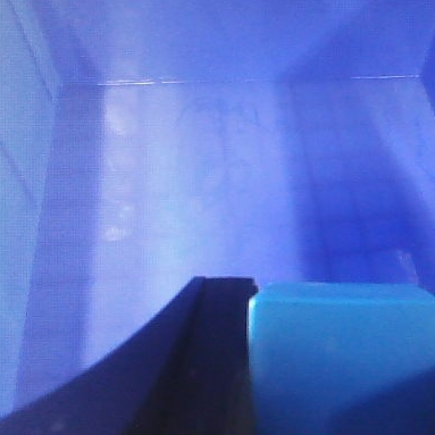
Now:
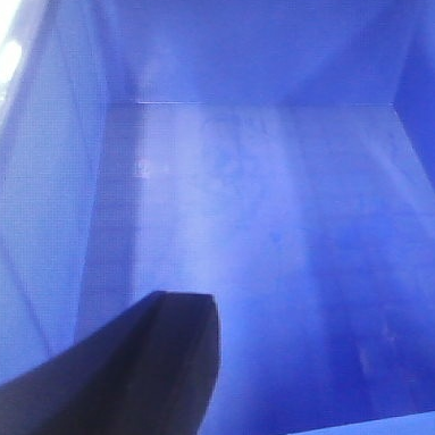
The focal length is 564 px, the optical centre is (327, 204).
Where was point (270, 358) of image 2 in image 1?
out of view
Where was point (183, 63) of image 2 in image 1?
[149, 37]
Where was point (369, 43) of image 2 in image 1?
[391, 4]
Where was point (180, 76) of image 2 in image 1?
[147, 53]
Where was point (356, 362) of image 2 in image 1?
out of view
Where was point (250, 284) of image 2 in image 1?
hidden
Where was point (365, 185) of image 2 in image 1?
[383, 199]
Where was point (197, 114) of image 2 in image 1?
[172, 99]
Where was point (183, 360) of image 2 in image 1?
on the gripper
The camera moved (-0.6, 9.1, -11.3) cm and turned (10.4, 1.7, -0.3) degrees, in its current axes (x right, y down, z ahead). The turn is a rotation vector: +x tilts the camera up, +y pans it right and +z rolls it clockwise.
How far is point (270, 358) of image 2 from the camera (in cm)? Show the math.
In image 1: out of view, so can't triangulate
Depth: about 38.4 cm
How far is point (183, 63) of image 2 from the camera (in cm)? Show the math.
In image 1: (149, 37)
Lens distortion: small
Corrected for the turn = (149, 37) rotated by (-10.4, -1.7, 0.3) degrees = (138, 142)
Shift in y = 142 - 63 = 79 px
Pixels from centre = 142 - 204 = -62 px
Depth = (focal length * move down - pixels from centre * move ahead) / shift = (564 * 9.1 - (-62) * (-11.3)) / 79 = (5132.4 - 700.6) / 79 = 4431.8 / 79 = 56.1 cm
